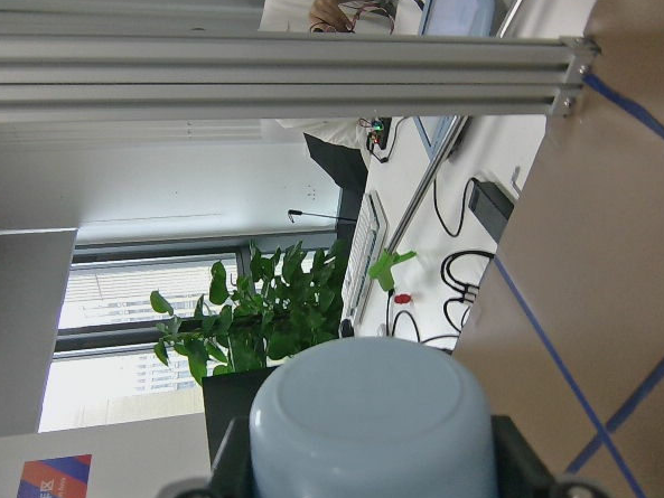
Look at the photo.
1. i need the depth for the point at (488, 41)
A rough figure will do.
about 43cm
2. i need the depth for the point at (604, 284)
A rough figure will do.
about 47cm
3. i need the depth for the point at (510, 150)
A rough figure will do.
about 73cm
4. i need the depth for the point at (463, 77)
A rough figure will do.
about 44cm
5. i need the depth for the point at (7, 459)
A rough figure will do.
about 237cm
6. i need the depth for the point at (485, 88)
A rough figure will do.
about 45cm
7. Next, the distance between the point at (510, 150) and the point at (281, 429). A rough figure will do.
about 69cm
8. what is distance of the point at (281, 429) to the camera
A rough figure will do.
about 12cm
